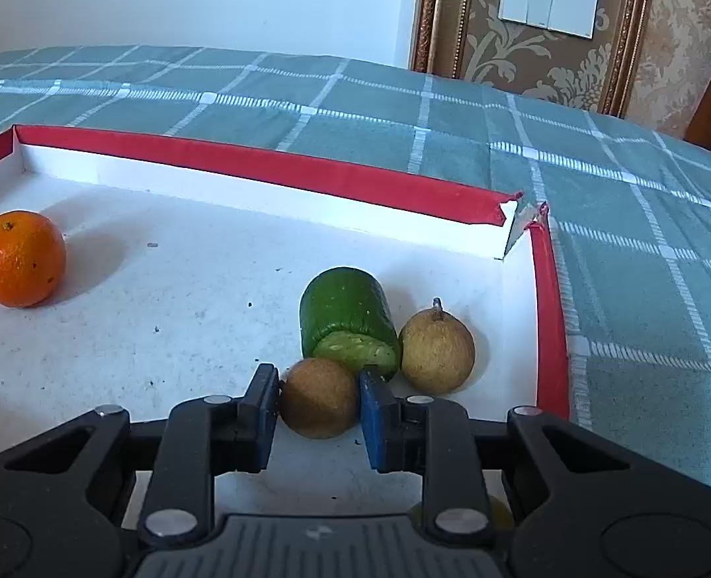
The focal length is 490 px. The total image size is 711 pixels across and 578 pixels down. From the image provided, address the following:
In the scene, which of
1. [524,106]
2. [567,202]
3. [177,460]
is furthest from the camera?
[524,106]

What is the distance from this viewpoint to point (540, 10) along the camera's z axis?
0.642 meters

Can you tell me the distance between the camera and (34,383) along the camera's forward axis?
0.155m

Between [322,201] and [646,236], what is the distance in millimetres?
218

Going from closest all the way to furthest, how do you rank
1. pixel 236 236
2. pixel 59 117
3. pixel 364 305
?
pixel 364 305 < pixel 236 236 < pixel 59 117

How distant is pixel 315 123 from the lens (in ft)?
1.191

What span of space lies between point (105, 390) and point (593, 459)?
15.6 cm

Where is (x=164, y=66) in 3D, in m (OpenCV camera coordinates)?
(-0.201, -0.236, 0.459)

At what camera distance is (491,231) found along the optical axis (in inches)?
9.28

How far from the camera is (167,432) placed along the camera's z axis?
0.259 ft

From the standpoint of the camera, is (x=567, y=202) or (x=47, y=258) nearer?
(x=47, y=258)

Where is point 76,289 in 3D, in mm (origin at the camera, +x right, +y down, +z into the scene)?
(-123, 2, 195)

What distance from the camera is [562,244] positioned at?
0.268 metres

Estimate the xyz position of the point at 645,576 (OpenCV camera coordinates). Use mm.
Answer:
(35, 35, 44)

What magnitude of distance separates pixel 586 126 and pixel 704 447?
0.366 m

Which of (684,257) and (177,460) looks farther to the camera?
(684,257)

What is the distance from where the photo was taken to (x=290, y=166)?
0.786ft

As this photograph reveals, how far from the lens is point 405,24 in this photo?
691mm

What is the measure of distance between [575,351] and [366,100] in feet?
0.964

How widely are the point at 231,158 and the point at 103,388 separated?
0.135m

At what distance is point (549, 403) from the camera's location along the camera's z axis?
0.480ft

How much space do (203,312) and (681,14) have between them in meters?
1.002

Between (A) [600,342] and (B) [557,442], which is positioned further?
(A) [600,342]
